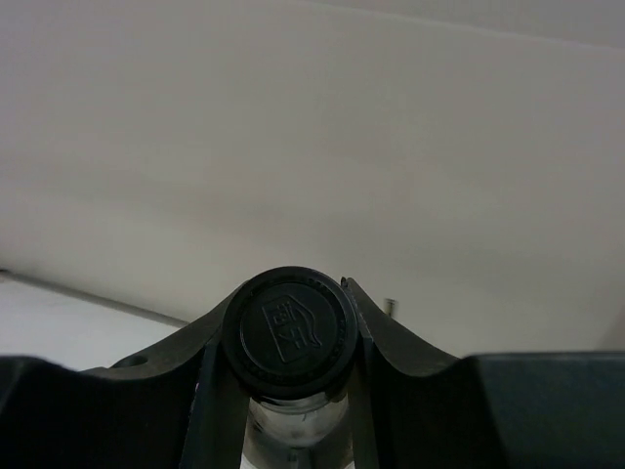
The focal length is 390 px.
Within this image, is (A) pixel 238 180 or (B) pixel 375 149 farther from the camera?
(A) pixel 238 180

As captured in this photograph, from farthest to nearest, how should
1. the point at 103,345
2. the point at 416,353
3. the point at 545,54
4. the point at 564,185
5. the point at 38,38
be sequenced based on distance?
the point at 103,345 > the point at 38,38 > the point at 564,185 > the point at 545,54 > the point at 416,353

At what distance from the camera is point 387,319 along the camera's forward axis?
0.331 ft

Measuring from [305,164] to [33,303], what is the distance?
0.613m

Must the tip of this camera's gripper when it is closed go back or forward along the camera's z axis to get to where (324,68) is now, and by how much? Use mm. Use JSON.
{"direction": "forward", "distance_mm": 330}

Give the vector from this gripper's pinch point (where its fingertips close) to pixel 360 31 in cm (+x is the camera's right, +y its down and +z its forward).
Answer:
(6.0, -26.0, 30.1)

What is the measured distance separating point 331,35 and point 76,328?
661 mm

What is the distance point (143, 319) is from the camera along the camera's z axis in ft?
2.439

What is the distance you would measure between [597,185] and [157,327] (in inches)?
28.98

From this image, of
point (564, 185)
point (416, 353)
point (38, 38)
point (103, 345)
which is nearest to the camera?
point (416, 353)

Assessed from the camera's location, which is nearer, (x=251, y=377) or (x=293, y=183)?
(x=251, y=377)

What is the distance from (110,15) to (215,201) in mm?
282

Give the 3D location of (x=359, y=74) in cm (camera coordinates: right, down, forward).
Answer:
(5.6, -20.0, 47.4)

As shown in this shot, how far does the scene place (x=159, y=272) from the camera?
71.4cm

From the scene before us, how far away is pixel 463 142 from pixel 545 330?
332 mm

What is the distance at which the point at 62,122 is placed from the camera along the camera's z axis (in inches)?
23.60

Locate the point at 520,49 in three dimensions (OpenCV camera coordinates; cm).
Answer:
(22.9, -20.9, 42.5)

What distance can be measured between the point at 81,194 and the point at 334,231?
0.447 m

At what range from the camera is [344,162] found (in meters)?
0.532

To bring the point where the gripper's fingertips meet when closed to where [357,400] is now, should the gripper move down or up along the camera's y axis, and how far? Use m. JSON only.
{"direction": "down", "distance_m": 0.021}

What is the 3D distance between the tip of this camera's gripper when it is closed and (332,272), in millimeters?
481

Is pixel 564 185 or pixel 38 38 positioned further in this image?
pixel 38 38

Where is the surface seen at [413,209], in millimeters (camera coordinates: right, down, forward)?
(140, -39, 545)

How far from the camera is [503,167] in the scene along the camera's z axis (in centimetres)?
49.0

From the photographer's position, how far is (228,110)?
53.2 centimetres

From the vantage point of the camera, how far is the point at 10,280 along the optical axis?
0.785m

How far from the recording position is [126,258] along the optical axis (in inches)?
28.19
